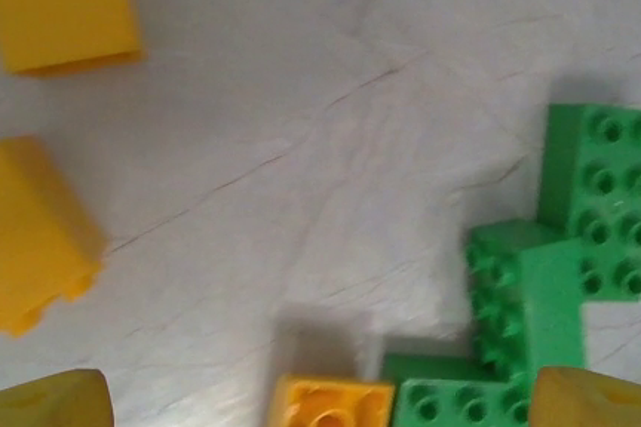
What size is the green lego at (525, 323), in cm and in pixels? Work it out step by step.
Actual span: about 5.2 cm
Edge pixels: (524, 221), (526, 389)
Span in pixels = sqrt((526 - 524)^2 + (389 - 221)^2) = 168 px
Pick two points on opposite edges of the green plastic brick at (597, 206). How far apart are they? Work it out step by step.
Actual span: about 6.1 cm
Edge pixels: (586, 298), (610, 106)
Span in pixels = sqrt((610 - 586)^2 + (298 - 106)^2) = 193 px
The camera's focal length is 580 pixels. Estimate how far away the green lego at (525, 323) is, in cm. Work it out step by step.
Depth = focal length * actual span / span in pixels = 580 * 5.2 / 168 = 18.0 cm
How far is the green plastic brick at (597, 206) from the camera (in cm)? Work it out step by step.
Depth = focal length * actual span / span in pixels = 580 * 6.1 / 193 = 18.3 cm
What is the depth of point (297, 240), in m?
0.18
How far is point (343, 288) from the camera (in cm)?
19.0
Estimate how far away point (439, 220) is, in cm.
19.4
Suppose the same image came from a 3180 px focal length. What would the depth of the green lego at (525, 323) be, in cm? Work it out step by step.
Depth = focal length * actual span / span in pixels = 3180 * 5.2 / 168 = 98.4 cm
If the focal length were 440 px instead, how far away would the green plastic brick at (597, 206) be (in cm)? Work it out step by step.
Depth = focal length * actual span / span in pixels = 440 * 6.1 / 193 = 13.9 cm
